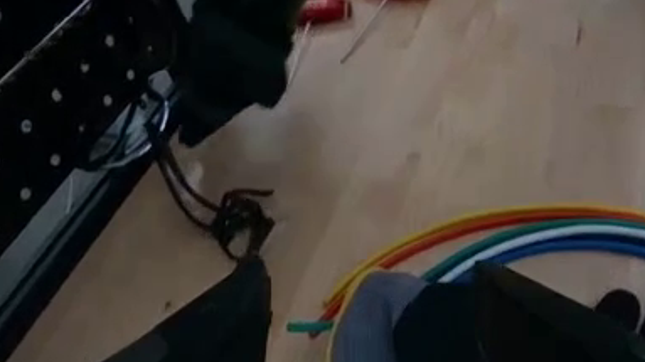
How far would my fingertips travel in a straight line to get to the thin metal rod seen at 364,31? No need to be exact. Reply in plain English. Estimated at 423 millimetres.
